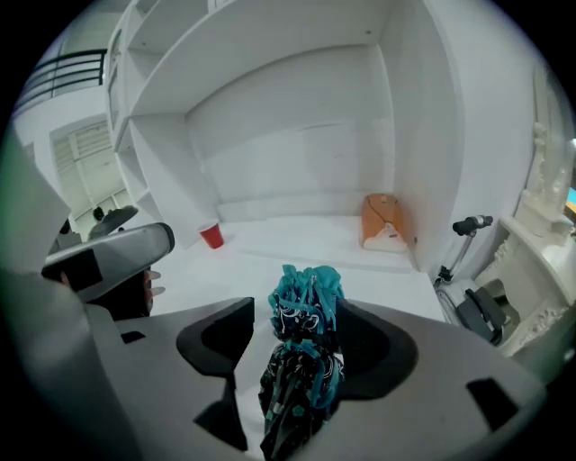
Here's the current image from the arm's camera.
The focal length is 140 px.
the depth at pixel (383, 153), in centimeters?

approximately 31.0 cm

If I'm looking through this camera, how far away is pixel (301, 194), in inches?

approximately 17.7 in

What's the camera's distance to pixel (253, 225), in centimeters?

approximately 49.3 cm

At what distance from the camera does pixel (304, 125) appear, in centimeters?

approximately 33.8 cm

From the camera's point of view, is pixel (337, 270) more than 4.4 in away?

yes

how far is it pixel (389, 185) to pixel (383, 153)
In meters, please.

approximately 0.098 m

